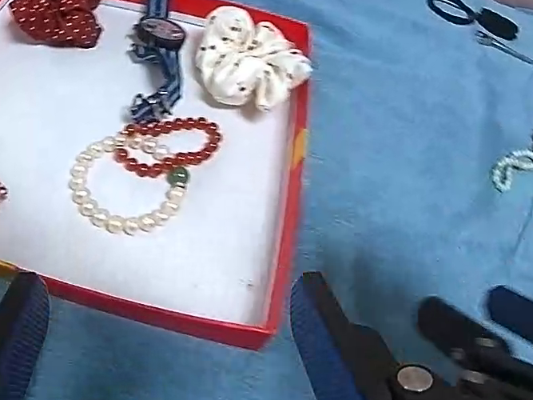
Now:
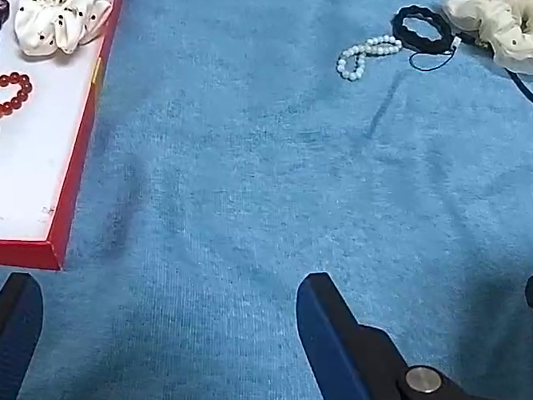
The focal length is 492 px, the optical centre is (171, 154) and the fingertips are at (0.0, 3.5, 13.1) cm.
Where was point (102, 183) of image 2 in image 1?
[296, 263]
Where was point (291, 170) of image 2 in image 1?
[458, 277]
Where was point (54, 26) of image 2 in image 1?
[259, 81]
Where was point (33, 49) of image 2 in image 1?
[226, 97]
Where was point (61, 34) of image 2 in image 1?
[265, 90]
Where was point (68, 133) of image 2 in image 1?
[266, 201]
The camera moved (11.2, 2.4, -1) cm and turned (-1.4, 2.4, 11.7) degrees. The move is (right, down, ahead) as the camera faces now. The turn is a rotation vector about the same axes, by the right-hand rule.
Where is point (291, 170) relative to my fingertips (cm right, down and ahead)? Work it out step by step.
Match in image 1: (458, 277)
Lens distortion: too large to triangulate
Estimated depth ≈ 28.8 cm
Right of the camera ≈ 7.2 cm
Down from the camera ≈ 0.9 cm
Offset = (right, down, depth) - fingertips = (7.2, 0.9, 28.8) - (0.0, 3.5, 13.1) = (7.2, -2.6, 15.7) cm
Between the fingers? no
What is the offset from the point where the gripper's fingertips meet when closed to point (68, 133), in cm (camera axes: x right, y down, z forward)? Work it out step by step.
Match in image 1: (266, 201)
Lens distortion: small
With the camera's turn undone = (266, 201) rotated by (1.4, -2.4, -11.7) degrees = (251, 171)
Parallax in x = 251 - 68 = 183 px
Pixels from centre = 251 - 171 = 80 px
Depth = (focal length × move right - pixels from centre × move ahead) / parallax = (492 × 11.2 - 80 × (-1)) / 183 = (5510.4 - (-80)) / 183 = 5590.4 / 183 = 30.5 cm
Right of the camera = (x - centre x) × depth / focal length = (68 - 171) × 30.5 / 492 = -6.4 cm
Down from the camera = (y - centre y) × depth / focal length = (133 - 154) × 30.5 / 492 = -1.3 cm
Offset = (right, down, depth) - fingertips = (-6.4, -1.3, 30.5) - (0.0, 3.5, 13.1) = (-6.4, -4.8, 17.4) cm
Between the fingers? no
